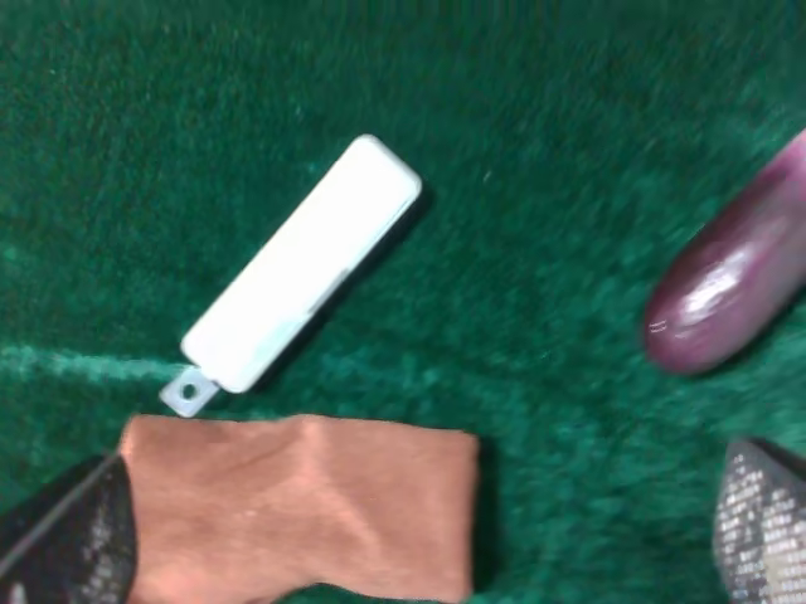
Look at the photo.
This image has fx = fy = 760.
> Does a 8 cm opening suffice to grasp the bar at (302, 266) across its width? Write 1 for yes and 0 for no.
1
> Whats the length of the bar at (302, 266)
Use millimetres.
About 149 mm, I think.
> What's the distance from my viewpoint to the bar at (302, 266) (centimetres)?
Its depth is about 33.2 cm.
